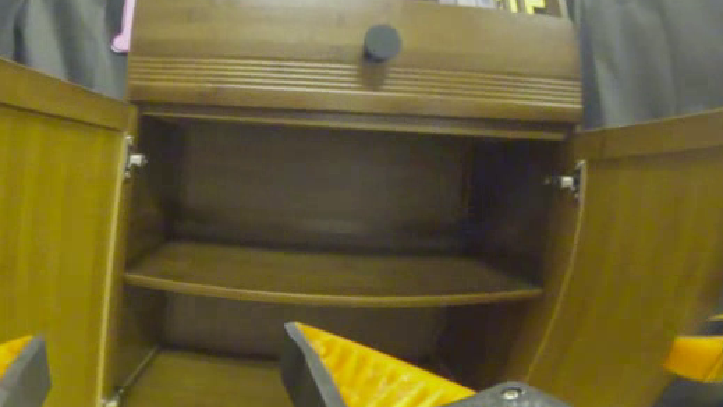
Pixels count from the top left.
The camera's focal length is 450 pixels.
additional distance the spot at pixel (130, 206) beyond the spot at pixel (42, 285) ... 168 mm
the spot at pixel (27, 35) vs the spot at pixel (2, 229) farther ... The spot at pixel (27, 35)
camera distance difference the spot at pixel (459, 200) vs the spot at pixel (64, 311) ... 415 mm
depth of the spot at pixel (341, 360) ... 147 mm
